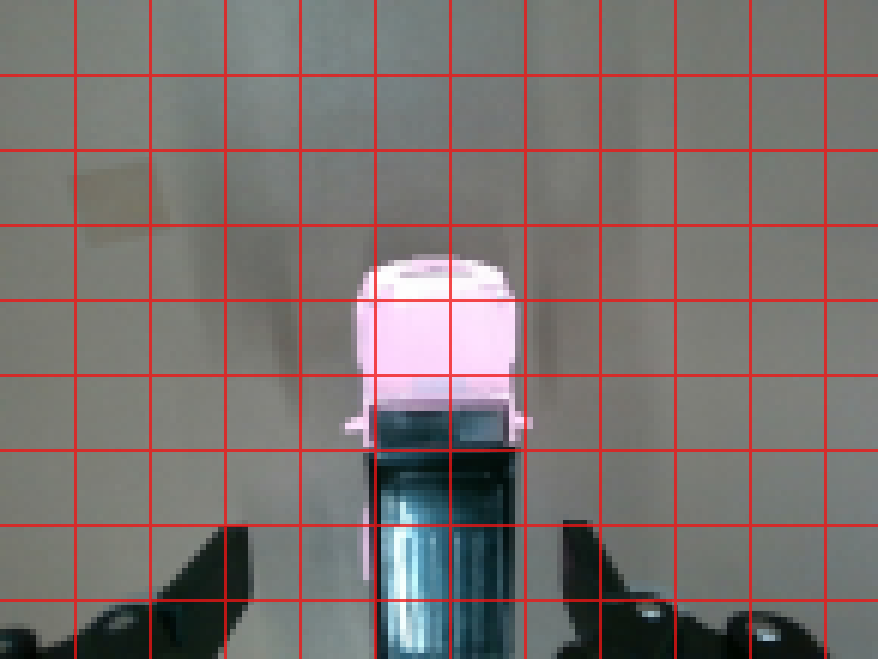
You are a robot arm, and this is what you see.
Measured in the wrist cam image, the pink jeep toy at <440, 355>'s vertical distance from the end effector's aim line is 2.2 in up.
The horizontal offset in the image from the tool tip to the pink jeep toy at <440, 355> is 0.4 in to the right.
